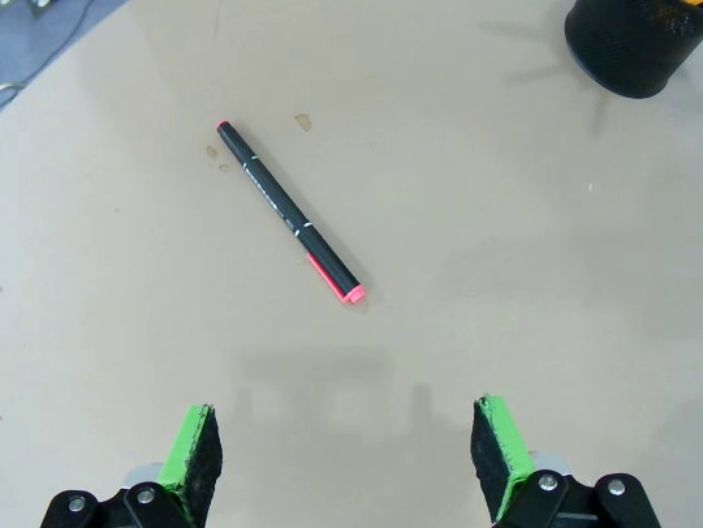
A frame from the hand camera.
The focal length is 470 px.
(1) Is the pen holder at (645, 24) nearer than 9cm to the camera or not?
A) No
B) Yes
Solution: A
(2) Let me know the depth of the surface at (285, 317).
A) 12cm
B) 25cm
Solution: B
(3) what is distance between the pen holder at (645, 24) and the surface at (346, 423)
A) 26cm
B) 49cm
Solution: A
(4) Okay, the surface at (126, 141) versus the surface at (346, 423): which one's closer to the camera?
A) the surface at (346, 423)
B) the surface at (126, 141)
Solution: A
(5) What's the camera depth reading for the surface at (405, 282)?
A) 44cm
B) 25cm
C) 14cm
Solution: B
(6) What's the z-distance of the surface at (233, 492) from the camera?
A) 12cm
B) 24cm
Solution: B
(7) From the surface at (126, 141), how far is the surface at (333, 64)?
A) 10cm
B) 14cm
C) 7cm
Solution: B
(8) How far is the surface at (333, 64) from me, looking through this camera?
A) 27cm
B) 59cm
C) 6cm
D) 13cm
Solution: A
